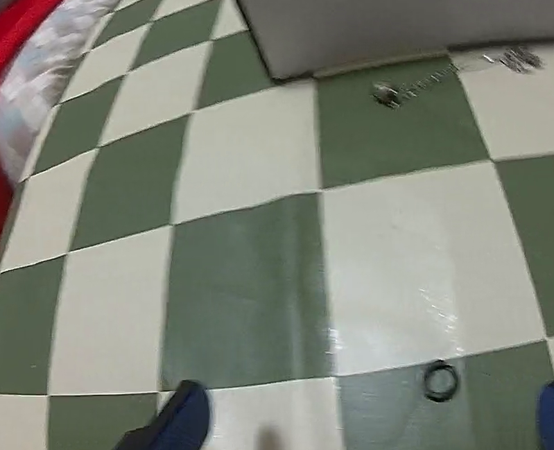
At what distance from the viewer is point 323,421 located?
0.135 meters

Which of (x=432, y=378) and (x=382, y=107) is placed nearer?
(x=432, y=378)

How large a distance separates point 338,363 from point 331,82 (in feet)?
0.492

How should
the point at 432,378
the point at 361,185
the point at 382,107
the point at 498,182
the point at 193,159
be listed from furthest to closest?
the point at 193,159, the point at 382,107, the point at 361,185, the point at 498,182, the point at 432,378

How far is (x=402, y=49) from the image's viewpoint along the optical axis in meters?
0.215

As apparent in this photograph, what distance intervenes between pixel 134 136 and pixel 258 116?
88 mm

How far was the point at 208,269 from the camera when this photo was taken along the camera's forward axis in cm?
18.6

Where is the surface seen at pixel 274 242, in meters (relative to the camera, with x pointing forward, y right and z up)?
(0.180, -0.001, -0.007)

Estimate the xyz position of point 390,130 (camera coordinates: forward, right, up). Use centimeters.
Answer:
(19.2, 5.2, 4.5)

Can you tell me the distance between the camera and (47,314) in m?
0.211

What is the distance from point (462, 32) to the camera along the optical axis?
20.1 cm

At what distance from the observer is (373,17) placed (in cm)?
20.0

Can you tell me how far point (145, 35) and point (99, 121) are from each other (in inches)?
4.25

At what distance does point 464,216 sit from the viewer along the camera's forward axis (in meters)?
0.156

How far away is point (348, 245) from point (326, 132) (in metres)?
0.065

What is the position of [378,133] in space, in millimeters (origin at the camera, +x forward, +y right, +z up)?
(193, 47, 44)

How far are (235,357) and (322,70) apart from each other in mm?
161

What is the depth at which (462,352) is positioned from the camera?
0.130 m

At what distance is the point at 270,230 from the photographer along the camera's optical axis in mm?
185

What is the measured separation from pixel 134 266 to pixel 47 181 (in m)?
0.135

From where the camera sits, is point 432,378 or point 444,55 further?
point 444,55

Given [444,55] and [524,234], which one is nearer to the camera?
[524,234]

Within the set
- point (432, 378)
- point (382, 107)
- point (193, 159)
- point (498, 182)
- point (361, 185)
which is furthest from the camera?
point (193, 159)
